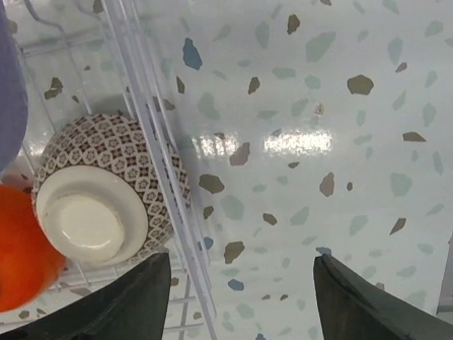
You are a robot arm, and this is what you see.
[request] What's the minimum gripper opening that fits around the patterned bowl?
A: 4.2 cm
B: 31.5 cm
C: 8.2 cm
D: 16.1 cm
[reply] C
